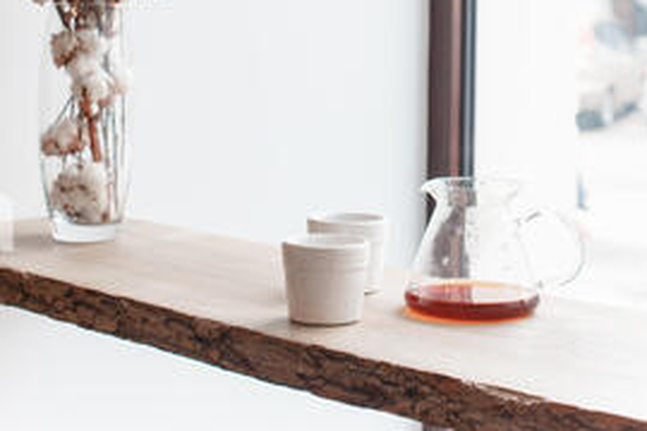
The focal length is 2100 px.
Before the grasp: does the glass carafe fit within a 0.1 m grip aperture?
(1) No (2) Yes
1
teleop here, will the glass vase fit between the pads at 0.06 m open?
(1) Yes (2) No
2
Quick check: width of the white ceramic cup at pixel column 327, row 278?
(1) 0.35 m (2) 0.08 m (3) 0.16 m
2
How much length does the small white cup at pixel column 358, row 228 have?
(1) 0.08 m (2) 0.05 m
1
